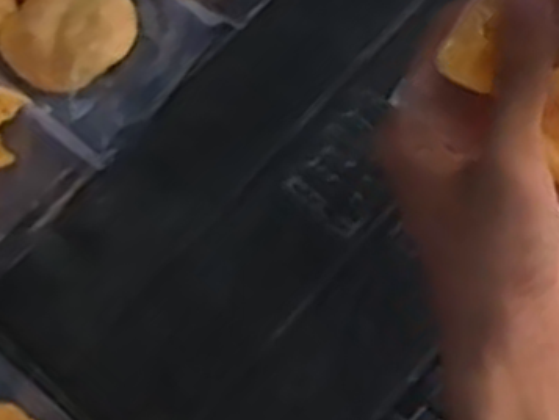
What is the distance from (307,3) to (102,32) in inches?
4.05

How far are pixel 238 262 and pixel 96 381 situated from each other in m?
0.081

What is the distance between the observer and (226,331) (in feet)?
1.721

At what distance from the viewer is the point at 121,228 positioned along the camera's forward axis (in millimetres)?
550

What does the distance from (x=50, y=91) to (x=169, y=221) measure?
100mm

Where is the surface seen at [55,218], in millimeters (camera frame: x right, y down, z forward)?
(-105, 3, 558)

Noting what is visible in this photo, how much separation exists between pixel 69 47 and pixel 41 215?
0.279ft

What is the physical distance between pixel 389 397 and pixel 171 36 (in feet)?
0.712

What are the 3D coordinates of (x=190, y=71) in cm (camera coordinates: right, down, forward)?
(-4.4, -7.1, 57.1)

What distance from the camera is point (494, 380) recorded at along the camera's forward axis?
0.353 metres

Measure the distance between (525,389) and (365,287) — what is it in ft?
0.531

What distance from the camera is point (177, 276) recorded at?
539 mm

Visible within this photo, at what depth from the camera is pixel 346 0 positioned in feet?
1.873

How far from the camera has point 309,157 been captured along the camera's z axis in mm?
546

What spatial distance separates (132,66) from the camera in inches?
22.82

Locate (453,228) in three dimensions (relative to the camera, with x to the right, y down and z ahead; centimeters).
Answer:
(5.6, 0.6, 35.3)

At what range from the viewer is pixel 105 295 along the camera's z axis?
54.1 centimetres

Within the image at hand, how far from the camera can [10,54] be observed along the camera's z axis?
1.936ft
